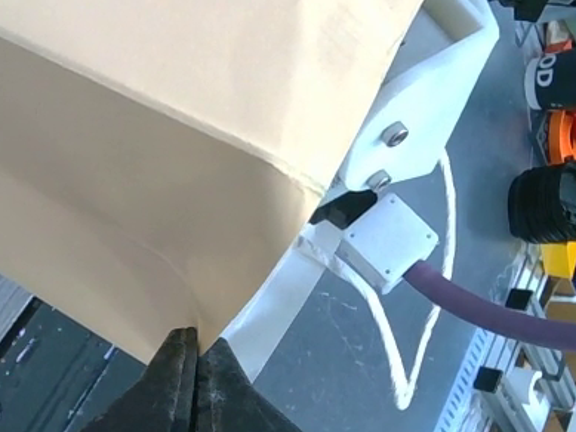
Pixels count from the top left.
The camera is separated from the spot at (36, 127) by 116 millimetres.
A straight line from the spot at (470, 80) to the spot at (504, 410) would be 713 millimetres long.
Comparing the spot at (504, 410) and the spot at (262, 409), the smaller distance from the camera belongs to the spot at (262, 409).
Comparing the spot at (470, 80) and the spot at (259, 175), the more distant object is the spot at (470, 80).
